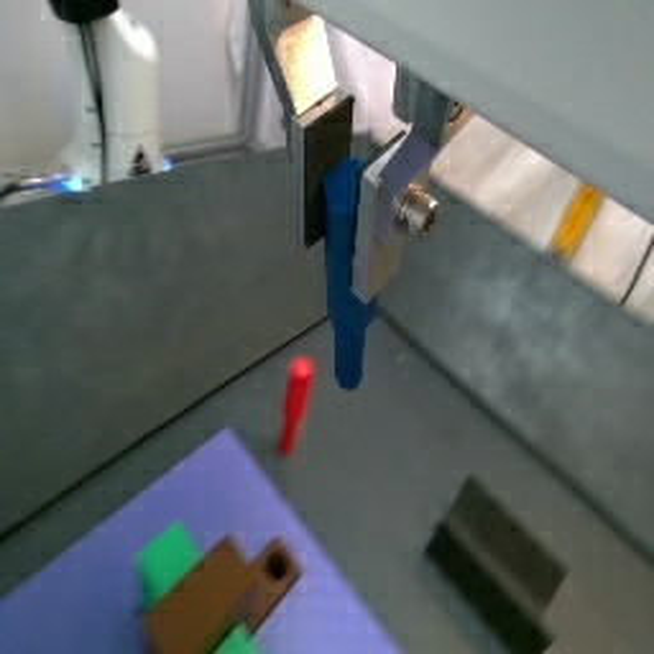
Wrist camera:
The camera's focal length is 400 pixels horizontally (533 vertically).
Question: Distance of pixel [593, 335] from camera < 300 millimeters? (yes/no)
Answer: No.

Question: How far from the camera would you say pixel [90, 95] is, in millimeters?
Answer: 511 millimeters.

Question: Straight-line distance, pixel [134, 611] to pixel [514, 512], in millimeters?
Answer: 434 millimeters.

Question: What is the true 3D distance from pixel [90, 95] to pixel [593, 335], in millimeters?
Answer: 732 millimeters.

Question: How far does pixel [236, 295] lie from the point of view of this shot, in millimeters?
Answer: 525 millimeters.

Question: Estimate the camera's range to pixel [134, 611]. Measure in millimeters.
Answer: 290 millimeters.

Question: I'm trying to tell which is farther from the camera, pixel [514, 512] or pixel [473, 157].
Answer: Pixel [473, 157].

